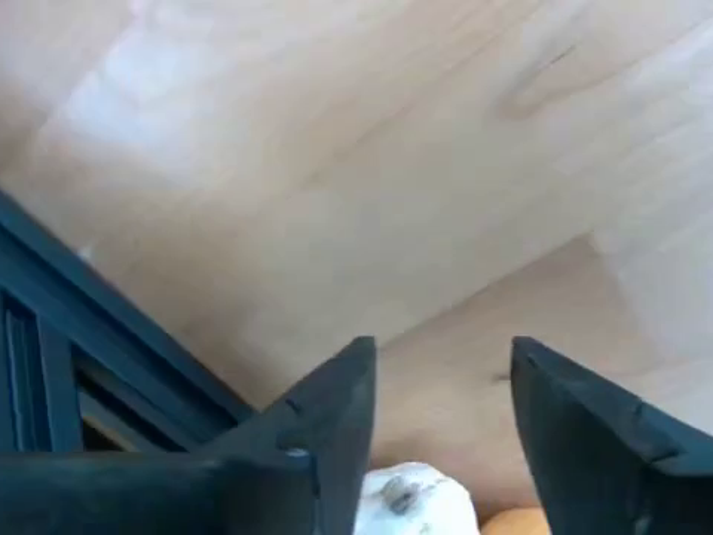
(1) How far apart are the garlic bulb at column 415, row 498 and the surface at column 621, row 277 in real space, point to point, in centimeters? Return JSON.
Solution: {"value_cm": 7.8}
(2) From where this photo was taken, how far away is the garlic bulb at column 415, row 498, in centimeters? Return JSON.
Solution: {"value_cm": 12.6}
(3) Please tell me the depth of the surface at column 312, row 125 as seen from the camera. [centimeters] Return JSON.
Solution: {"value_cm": 10.5}
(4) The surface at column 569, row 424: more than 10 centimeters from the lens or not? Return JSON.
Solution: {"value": false}
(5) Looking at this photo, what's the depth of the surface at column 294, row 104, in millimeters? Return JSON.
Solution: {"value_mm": 103}
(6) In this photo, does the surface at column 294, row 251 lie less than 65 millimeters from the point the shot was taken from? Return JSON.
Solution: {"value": false}
